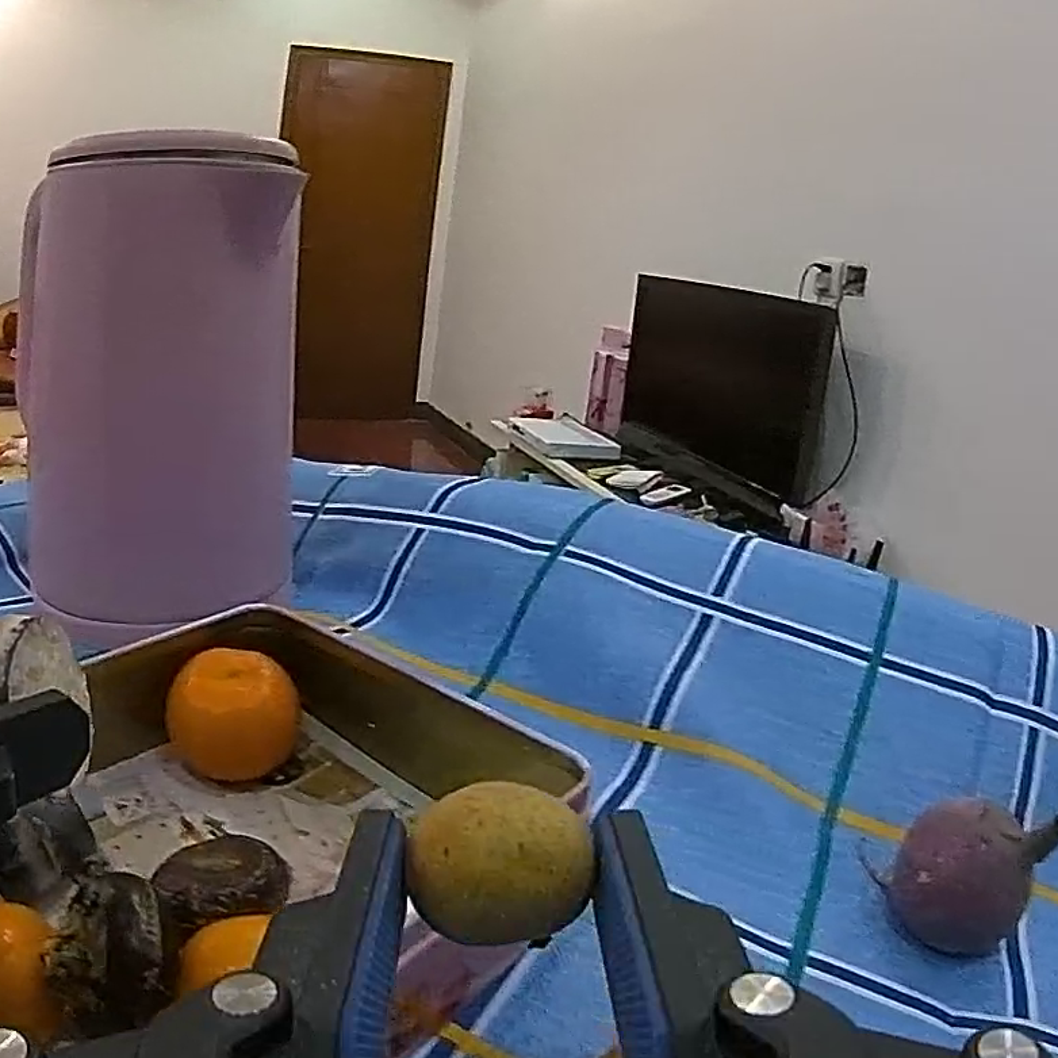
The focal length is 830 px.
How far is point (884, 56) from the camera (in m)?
1.386
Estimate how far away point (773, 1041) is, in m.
0.069
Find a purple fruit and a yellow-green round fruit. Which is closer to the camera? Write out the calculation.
Purple fruit: pixel (959, 882), depth ≈ 21.4 cm
Yellow-green round fruit: pixel (501, 863), depth ≈ 10.9 cm
Compare the depths: 10.9 < 21.4
Answer: yellow-green round fruit
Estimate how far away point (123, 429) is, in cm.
31.8
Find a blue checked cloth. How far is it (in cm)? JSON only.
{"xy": [614, 625], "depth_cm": 35.7}
